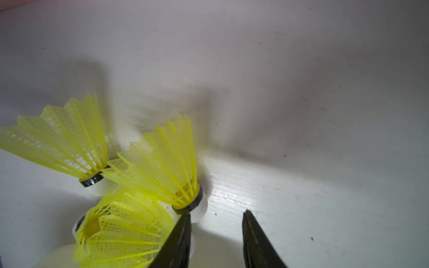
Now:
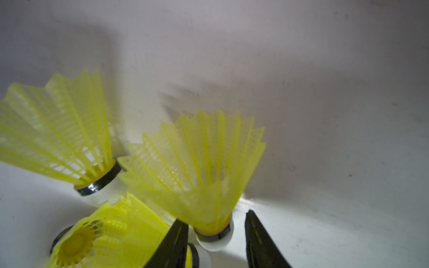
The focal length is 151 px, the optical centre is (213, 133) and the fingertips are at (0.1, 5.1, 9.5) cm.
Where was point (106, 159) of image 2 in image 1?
[102, 159]
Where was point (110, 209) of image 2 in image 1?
[112, 196]
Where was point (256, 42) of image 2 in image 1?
[203, 65]
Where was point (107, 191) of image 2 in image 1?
[105, 181]
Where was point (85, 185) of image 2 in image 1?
[88, 178]
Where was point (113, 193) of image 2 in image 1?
[110, 183]
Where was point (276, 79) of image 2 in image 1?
[220, 89]
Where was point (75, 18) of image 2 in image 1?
[76, 58]
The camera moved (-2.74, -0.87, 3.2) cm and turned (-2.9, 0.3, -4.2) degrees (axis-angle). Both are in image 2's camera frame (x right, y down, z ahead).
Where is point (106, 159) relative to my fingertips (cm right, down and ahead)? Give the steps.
Same point in image 1: (102, 159)
Lens distortion: small
Corrected for the turn = (102, 159) rotated by (2.9, -0.3, 4.2) degrees = (100, 143)
Parallax in y = 143 - 159 = -16 px
Pixels from centre = 143 - 133 = 10 px
Depth = (focal length × move down - pixels from centre × move ahead) / parallax = (151 × (-0.87) - 10 × 3.2) / (-16) = (-131.37 - 32) / (-16) = -163.37 / (-16) = 10.2 cm
Right of the camera = (x - centre x) × depth / focal length = (106 - 213) × 10.2 / 151 = -7.2 cm
Down from the camera = (y - centre y) × depth / focal length = (159 - 133) × 10.2 / 151 = 1.8 cm
Offset = (right, down, depth) - fingertips = (-7.2, 1.8, 10.2) - (0.1, 5.1, 9.5) = (-7.3, -3.3, 0.7) cm
Between the fingers? no
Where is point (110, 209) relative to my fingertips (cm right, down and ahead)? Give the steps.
Same point in image 1: (112, 196)
Lens distortion: small
Corrected for the turn = (112, 196) rotated by (2.9, -0.3, 4.2) degrees = (109, 180)
Parallax in y = 180 - 209 = -29 px
Pixels from centre = 180 - 133 = 47 px
Depth = (focal length × move down - pixels from centre × move ahead) / parallax = (151 × (-0.87) - 47 × 3.2) / (-29) = (-131.37 - 150.4) / (-29) = -281.77 / (-29) = 9.7 cm
Right of the camera ≈ -6.7 cm
Down from the camera ≈ 4.6 cm
Offset = (right, down, depth) - fingertips = (-6.7, 4.6, 9.7) - (0.1, 5.1, 9.5) = (-6.8, -0.5, 0.2) cm
Between the fingers? no
